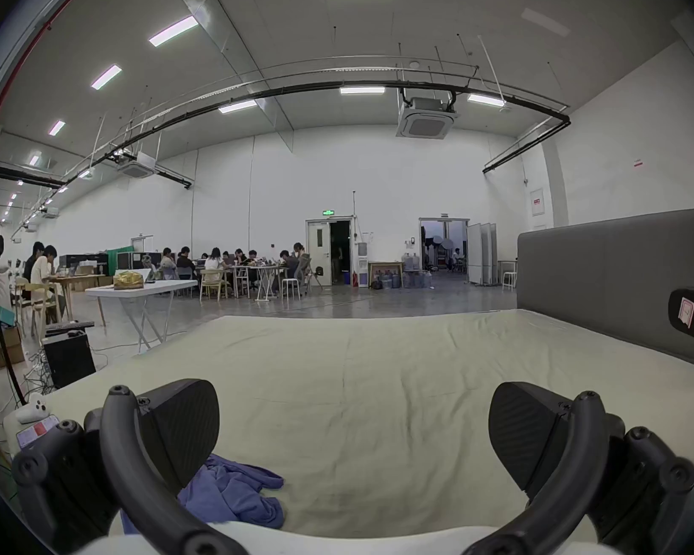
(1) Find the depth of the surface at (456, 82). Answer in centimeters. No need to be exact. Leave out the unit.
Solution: 422
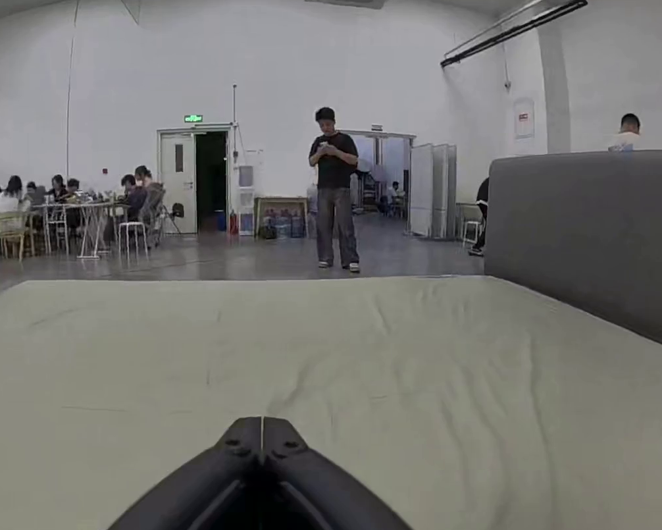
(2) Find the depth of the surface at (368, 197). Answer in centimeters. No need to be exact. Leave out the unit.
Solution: 879
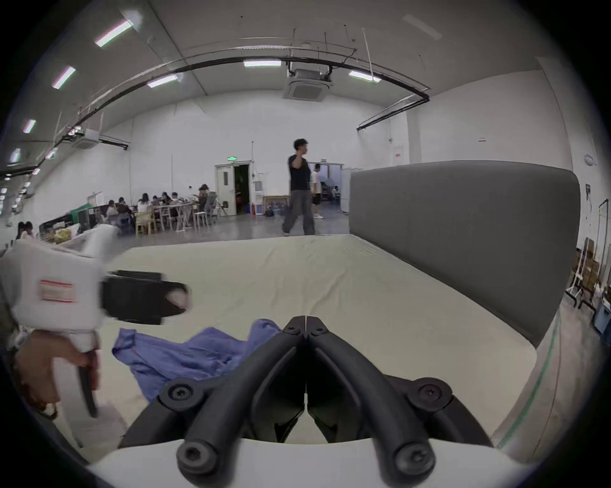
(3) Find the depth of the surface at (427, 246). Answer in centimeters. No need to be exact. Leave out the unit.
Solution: 69
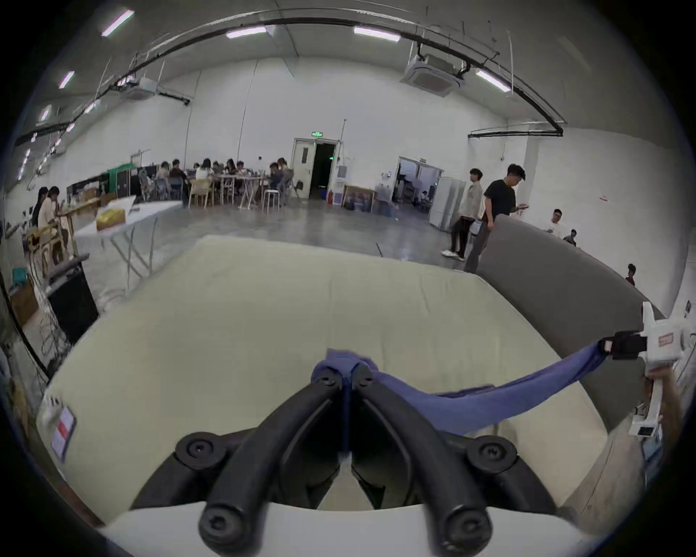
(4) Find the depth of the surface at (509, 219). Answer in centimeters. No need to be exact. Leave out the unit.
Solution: 107
